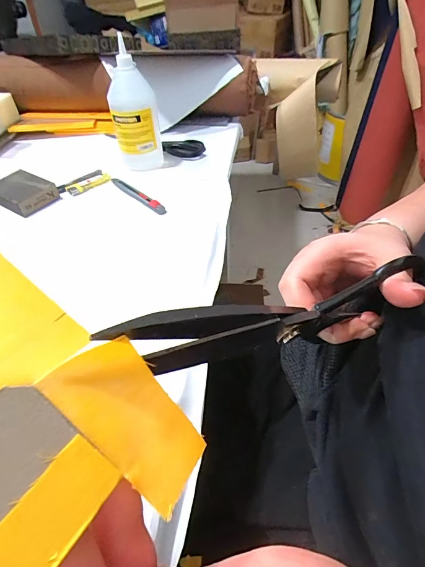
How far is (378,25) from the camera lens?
144.7 centimetres

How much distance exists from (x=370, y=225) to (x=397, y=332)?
0.120m

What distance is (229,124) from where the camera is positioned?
781mm

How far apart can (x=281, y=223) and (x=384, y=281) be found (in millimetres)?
1737

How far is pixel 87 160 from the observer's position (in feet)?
2.441

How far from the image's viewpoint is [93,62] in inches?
29.34

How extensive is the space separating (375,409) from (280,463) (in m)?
0.131

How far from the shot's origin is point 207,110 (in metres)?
0.757

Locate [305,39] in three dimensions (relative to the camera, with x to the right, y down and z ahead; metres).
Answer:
(0.542, -1.418, 2.031)

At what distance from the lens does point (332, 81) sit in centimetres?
77.9

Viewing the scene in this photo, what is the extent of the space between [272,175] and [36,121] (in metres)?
1.547

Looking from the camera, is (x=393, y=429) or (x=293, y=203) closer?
(x=393, y=429)

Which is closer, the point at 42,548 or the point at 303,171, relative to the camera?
the point at 42,548

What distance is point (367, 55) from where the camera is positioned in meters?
1.536

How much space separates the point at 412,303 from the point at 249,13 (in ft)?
7.047

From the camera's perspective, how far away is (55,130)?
75.3cm

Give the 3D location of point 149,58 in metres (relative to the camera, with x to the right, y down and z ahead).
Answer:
(-0.125, -0.447, 0.693)

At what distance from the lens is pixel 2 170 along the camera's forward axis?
2.259 feet

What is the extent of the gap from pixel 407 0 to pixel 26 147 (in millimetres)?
1225

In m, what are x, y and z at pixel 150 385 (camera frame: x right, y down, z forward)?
(-0.020, 0.032, 0.111)

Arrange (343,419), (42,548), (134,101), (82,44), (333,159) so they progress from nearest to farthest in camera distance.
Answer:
(42,548) < (343,419) < (134,101) < (82,44) < (333,159)

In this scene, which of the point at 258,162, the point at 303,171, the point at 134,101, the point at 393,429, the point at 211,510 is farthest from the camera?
the point at 258,162

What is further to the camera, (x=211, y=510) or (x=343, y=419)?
(x=211, y=510)
